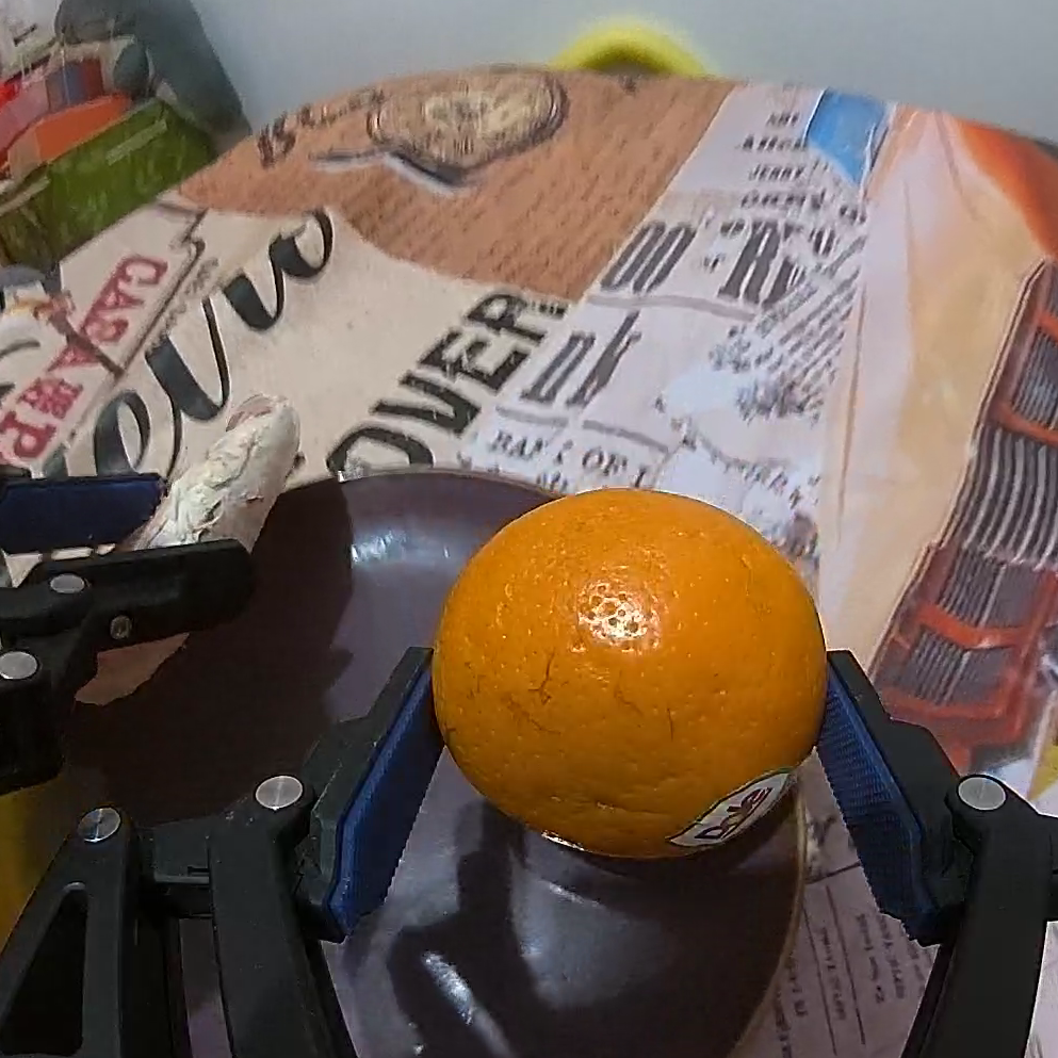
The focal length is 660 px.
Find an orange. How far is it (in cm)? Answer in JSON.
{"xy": [629, 667], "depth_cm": 8.5}
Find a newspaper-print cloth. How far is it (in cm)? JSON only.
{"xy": [889, 335], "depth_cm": 23.4}
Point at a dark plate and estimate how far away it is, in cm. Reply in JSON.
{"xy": [539, 998], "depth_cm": 10.9}
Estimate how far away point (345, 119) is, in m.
0.357
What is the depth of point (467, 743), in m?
0.094
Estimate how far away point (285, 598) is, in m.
0.167
